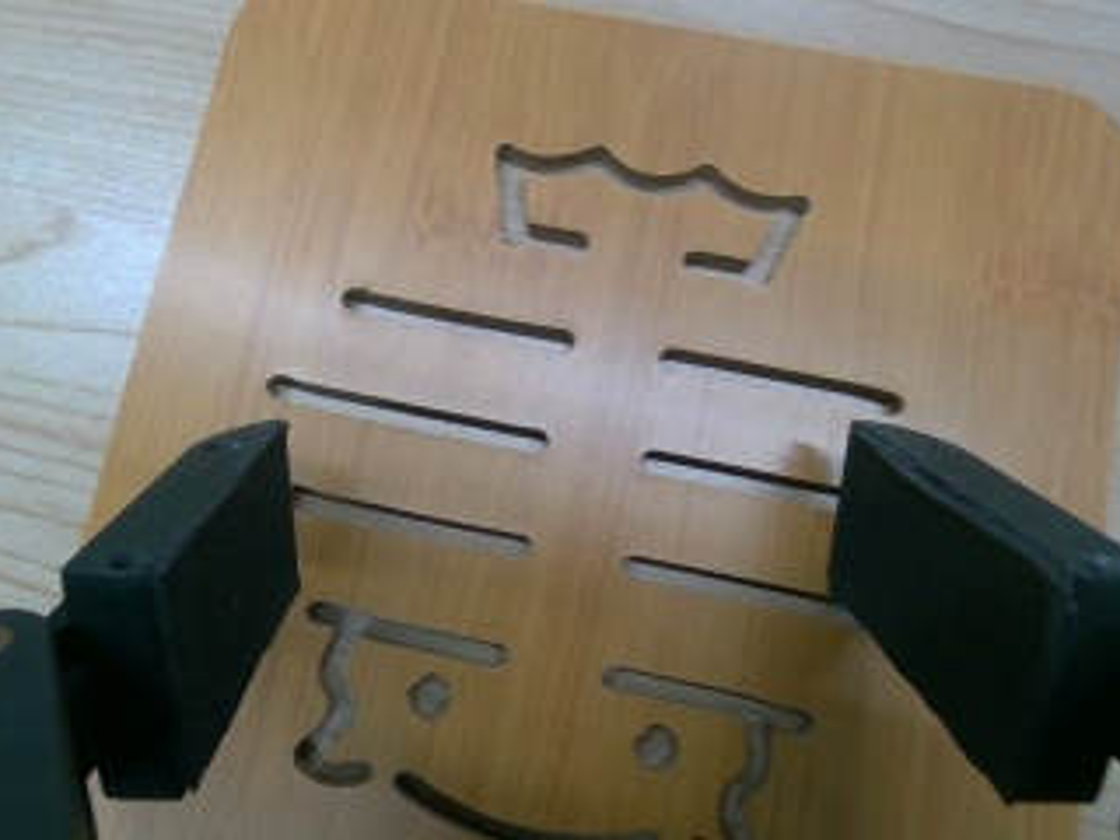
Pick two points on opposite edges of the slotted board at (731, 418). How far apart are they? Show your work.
Real span ≈ 14.5 cm
Edges: (120, 418), (1111, 418)
Span in pixels = 1111 - 120 = 991 px
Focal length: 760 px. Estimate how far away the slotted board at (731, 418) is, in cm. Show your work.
Distance = focal length · real span / span in pixels = 760 · 14.5 / 991 = 11.1 cm
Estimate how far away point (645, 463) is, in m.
0.111
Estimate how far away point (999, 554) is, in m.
0.064
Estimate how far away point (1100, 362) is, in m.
0.109
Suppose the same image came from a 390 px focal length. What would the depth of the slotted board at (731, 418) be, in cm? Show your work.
Distance = focal length · real span / span in pixels = 390 · 14.5 / 991 = 5.7 cm
